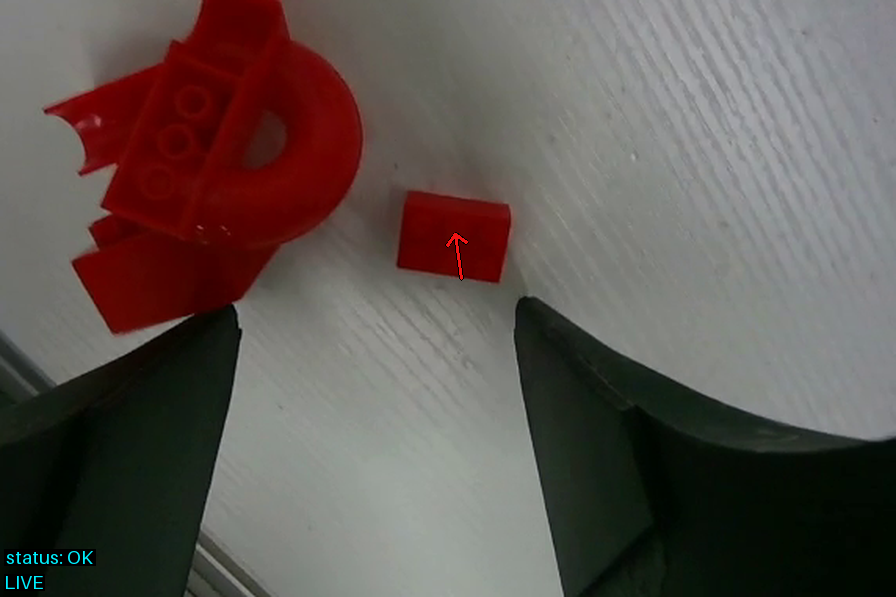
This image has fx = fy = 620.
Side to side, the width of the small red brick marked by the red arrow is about 2.4 cm.
